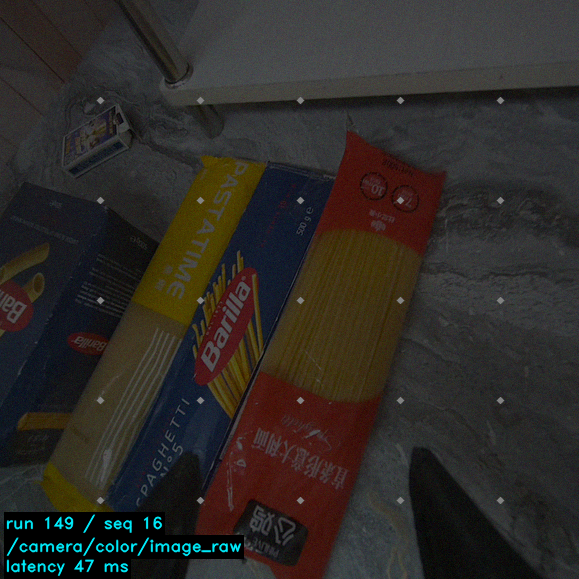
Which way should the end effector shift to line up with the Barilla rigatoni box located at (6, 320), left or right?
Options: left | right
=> left
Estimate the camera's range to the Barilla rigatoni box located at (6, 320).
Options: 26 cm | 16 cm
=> 26 cm
